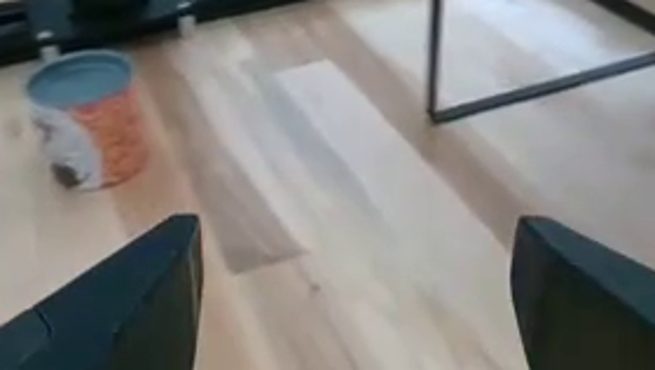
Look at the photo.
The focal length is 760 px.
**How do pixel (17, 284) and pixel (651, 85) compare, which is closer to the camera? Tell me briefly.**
Should be pixel (17, 284).

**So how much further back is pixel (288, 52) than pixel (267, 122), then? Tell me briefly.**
Around 3.1 in deeper.

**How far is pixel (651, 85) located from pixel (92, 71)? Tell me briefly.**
Straight line: 14.2 in.

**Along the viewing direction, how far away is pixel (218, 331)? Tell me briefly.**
Maybe 13.8 in.

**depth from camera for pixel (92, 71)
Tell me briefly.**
17.1 in or so.

